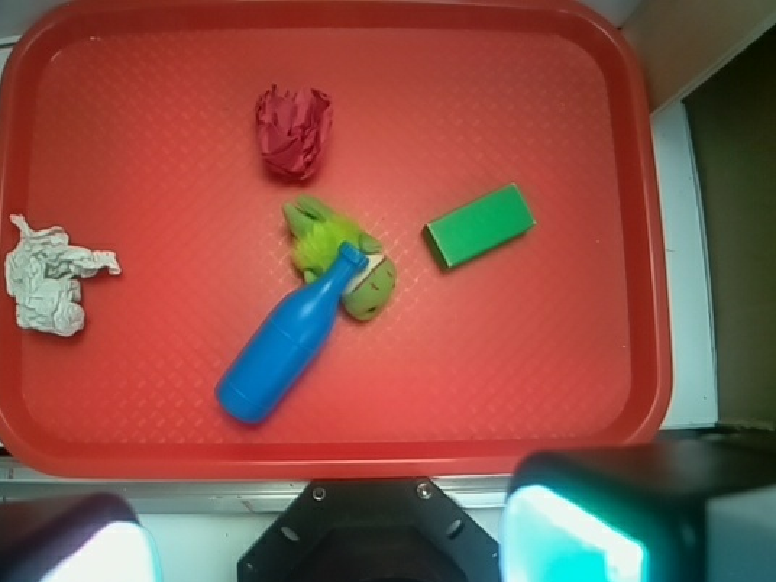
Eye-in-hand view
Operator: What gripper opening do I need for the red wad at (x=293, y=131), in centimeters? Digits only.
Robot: 3.8
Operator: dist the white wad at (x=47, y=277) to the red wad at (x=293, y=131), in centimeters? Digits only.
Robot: 16.1
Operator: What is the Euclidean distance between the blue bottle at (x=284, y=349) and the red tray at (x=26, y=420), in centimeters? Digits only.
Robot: 16.1
